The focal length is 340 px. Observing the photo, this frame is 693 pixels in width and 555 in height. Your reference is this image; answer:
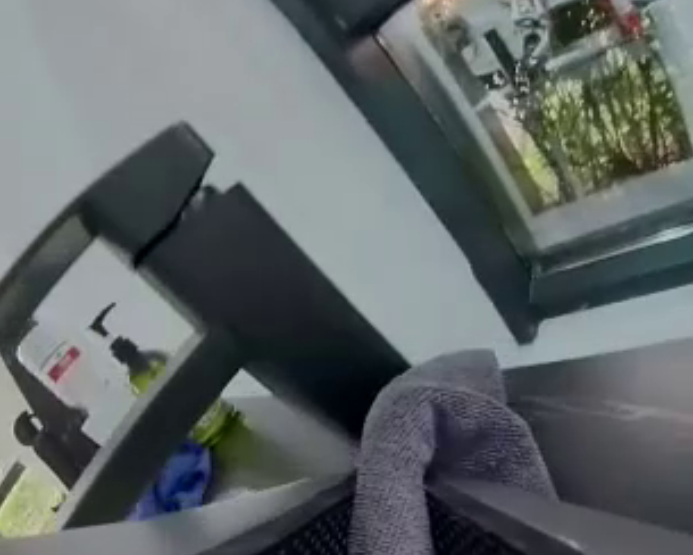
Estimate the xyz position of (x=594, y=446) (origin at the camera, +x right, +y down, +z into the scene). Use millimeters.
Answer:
(92, 63, 99)

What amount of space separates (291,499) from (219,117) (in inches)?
13.34

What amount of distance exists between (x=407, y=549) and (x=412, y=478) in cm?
2.0

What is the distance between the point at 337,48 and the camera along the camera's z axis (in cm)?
42.0

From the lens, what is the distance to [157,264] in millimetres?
99

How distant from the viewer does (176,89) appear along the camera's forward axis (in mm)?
303

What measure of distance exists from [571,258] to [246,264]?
671 mm

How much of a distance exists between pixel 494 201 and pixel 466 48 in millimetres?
267

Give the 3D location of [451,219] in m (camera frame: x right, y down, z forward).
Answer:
(0.154, -0.088, 0.493)

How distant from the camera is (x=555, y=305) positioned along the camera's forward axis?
0.555 meters

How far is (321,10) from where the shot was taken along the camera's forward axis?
1.351 feet

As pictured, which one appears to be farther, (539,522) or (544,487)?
(544,487)

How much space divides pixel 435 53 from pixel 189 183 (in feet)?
1.858

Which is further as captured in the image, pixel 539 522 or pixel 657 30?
pixel 657 30

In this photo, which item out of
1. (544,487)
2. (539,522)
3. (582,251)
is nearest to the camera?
(539,522)

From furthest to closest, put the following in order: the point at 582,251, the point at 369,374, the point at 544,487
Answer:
the point at 582,251 → the point at 369,374 → the point at 544,487

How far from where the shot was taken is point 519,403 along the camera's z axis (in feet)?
0.461

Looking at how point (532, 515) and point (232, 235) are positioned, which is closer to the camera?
point (532, 515)

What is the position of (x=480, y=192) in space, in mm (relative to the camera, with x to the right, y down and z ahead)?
(229, -151, 560)

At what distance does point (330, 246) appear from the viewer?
0.373 meters

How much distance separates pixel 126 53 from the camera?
0.929 feet

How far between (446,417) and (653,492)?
0.251 feet

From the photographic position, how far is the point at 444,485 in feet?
0.282
